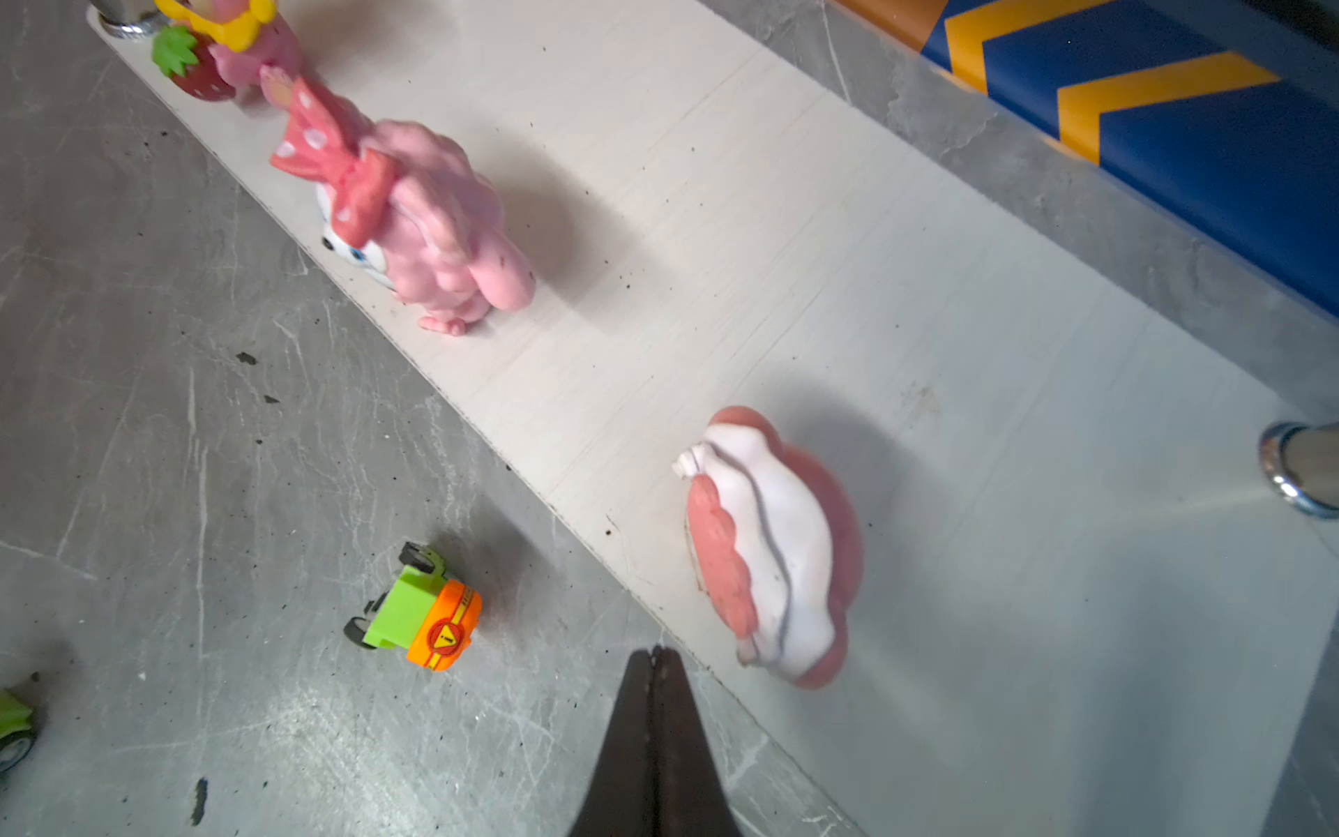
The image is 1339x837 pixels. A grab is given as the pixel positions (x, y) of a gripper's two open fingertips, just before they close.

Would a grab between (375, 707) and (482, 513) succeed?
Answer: Yes

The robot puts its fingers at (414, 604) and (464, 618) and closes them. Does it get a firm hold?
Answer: No

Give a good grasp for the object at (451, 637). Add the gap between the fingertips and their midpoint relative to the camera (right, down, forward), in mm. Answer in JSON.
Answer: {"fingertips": [[440, 699], [444, 525]], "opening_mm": 60, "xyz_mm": [-83, 74, 185]}

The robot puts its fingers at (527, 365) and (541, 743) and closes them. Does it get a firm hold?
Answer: No

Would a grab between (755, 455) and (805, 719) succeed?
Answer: No

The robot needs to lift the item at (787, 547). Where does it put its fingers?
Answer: [[646, 569], [872, 508]]

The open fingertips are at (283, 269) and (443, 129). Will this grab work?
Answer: Yes

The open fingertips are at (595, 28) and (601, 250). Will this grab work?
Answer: No

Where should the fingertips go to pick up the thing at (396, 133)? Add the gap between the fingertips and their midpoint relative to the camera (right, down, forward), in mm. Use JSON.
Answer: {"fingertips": [[299, 246], [526, 199]], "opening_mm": 62, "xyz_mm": [-67, -48, 131]}

